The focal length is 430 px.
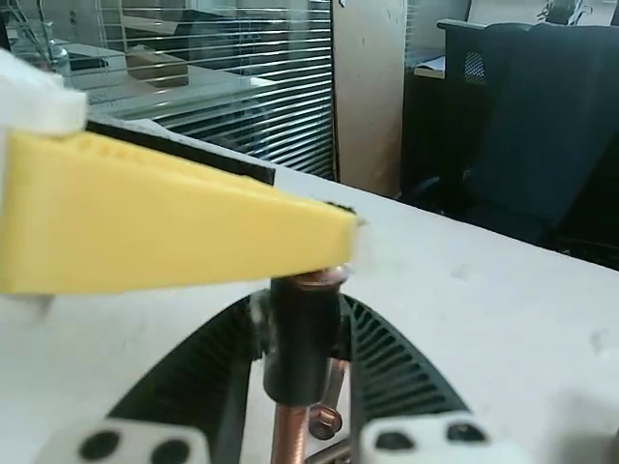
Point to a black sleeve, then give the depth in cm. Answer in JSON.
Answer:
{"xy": [295, 339], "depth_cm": 11.7}

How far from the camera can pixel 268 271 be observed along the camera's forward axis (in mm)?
101

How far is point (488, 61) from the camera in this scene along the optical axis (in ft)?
1.922

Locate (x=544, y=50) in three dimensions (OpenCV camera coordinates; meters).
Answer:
(0.269, -0.217, 0.522)

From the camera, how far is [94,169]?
0.071 m

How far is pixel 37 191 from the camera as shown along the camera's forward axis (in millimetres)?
67

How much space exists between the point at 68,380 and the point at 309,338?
217 mm

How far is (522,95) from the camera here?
22.03 inches

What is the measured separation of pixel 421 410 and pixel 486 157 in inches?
24.18

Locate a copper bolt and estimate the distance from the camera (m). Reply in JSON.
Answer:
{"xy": [288, 435], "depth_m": 0.126}

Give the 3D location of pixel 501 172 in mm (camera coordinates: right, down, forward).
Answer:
(261, -85, 624)

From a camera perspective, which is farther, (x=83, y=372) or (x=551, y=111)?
(x=551, y=111)

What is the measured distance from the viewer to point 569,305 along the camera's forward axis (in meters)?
0.354

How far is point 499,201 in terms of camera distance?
2.115 feet

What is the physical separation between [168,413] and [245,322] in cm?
3.6

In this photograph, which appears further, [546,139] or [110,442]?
[546,139]

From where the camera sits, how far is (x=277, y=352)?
4.72 inches

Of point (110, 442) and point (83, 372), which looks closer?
point (110, 442)
